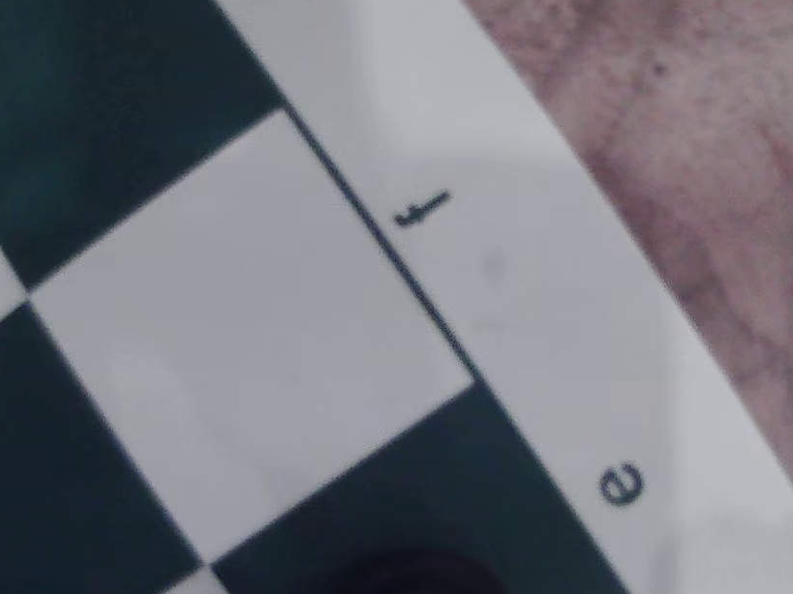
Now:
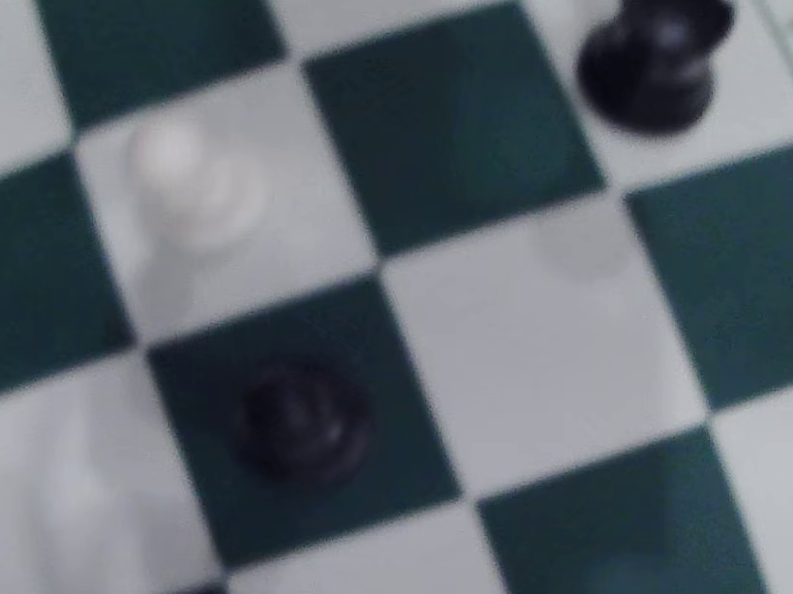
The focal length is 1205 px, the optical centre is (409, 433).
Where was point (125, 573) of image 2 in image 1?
out of view
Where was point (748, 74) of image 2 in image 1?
[343, 333]
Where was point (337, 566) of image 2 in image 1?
out of view
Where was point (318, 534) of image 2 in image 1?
out of view
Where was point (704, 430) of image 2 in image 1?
out of view
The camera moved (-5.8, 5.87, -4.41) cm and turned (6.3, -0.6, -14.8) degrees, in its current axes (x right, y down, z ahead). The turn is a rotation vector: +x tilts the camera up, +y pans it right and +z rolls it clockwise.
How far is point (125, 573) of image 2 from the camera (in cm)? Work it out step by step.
Match in image 1: out of view, so can't triangulate
Estimated depth ≈ 17.1 cm
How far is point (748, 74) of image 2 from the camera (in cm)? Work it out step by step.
Match in image 1: (343, 333)
Lens distortion: too large to triangulate
Estimated depth ≈ 17.5 cm
